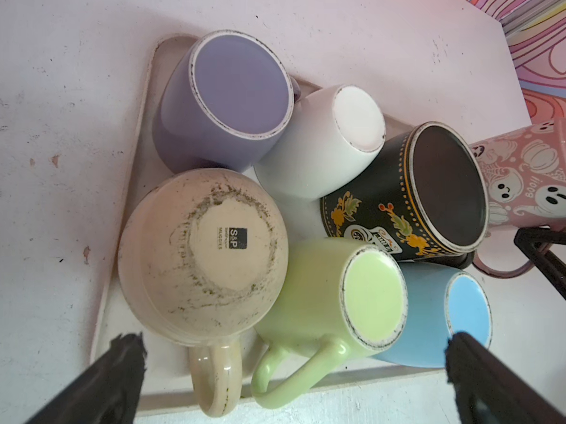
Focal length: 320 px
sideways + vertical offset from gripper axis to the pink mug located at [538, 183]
214 millimetres right, 46 millimetres down
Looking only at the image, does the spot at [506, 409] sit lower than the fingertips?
yes
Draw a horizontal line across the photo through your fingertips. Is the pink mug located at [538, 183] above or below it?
above
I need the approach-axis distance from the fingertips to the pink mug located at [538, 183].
181 millimetres
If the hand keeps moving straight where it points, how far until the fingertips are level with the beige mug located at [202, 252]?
67 millimetres
